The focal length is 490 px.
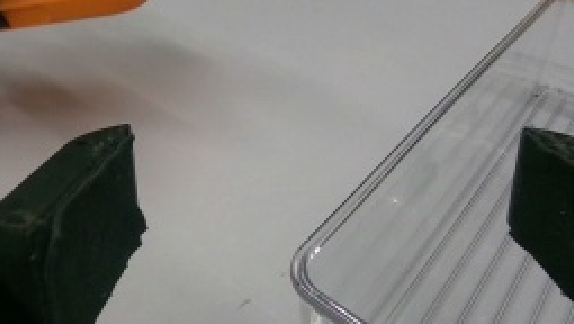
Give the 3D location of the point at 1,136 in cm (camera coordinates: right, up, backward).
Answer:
(-15.9, 1.5, -26.8)

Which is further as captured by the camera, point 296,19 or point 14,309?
point 296,19

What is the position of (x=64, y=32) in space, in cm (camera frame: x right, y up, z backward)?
(-17.1, 10.0, -36.5)

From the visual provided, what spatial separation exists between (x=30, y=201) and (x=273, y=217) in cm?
16.0

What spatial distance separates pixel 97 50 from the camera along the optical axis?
1.129ft

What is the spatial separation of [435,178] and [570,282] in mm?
90

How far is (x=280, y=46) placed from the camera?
34.8cm

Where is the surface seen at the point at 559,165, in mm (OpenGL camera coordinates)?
(47, 0, -85)

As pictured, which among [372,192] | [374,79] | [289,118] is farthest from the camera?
[374,79]

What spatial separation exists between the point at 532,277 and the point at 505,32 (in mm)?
233

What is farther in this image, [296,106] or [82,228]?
[296,106]

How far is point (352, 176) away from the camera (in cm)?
24.3

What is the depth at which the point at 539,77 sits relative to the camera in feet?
0.945

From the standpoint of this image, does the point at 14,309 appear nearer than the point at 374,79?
Yes

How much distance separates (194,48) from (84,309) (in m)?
0.293

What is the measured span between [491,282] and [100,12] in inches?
7.90

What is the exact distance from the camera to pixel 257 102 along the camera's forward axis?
29.2 centimetres

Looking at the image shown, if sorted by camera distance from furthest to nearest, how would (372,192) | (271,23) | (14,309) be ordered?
(271,23)
(372,192)
(14,309)

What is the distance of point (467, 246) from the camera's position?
0.207m

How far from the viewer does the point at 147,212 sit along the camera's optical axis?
0.225 m

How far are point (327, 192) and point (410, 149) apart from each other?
0.325 ft

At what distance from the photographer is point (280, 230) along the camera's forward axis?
8.51 inches

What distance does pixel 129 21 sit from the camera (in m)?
0.382
